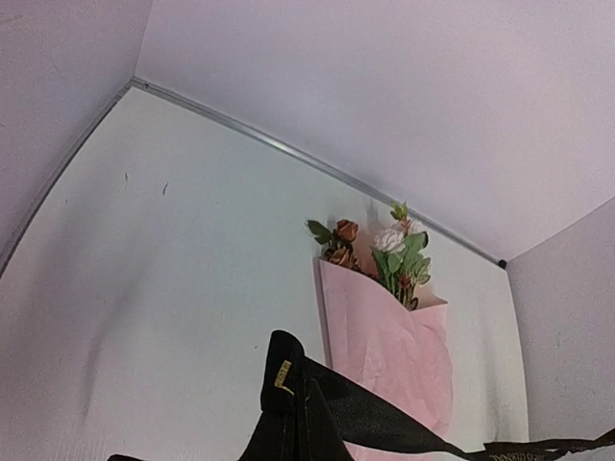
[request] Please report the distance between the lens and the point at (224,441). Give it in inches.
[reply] Looks like 12.7 inches.
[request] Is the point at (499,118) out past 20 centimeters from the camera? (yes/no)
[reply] yes
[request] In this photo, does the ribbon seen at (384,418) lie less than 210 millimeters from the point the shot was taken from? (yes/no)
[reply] yes
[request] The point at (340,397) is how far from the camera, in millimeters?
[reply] Somewhere near 115 millimeters.
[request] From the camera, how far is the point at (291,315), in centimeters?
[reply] Estimated at 45.6 centimeters.
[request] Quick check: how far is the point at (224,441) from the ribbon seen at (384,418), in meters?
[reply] Around 0.294 meters, point to point.
